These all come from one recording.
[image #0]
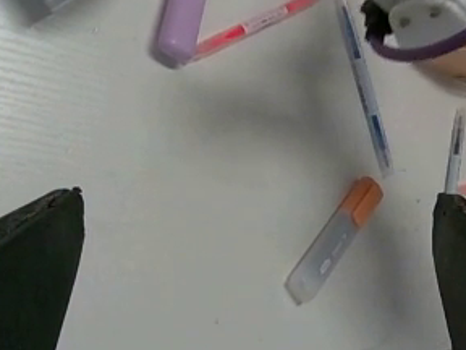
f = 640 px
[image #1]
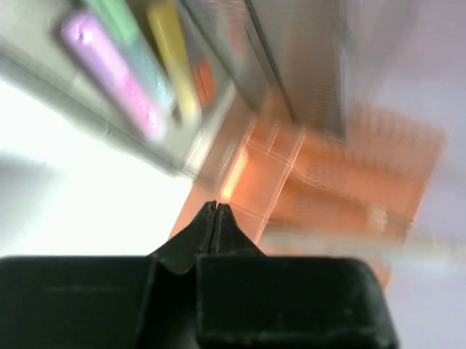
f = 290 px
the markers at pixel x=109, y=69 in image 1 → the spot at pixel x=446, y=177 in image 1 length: 634 millimetres
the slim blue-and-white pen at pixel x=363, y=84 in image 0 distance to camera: 517 millimetres
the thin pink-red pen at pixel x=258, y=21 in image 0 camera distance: 444 millimetres
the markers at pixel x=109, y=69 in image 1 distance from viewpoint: 194 millimetres
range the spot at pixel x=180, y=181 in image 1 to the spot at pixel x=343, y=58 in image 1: 232 millimetres
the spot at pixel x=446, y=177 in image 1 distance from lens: 558 millimetres
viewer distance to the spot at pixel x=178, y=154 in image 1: 324 millimetres
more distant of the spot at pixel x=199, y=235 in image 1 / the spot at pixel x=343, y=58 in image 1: the spot at pixel x=343, y=58 in image 1
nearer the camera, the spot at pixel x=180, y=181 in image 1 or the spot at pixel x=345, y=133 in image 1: the spot at pixel x=345, y=133 in image 1
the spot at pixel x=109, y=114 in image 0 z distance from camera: 368 millimetres
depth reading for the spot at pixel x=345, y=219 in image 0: 477 millimetres
